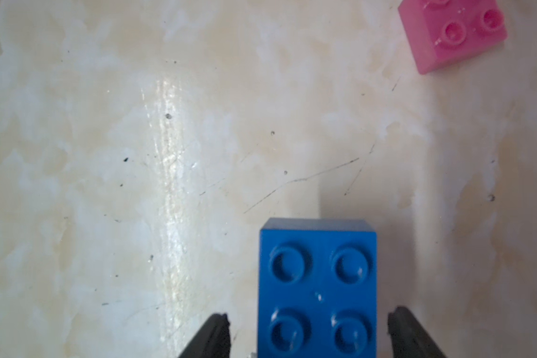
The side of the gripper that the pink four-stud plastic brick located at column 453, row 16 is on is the right.
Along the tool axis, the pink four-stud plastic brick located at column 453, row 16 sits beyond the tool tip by 7 cm.
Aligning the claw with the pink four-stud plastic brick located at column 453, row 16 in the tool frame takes 6 cm to the right and 8 cm up.
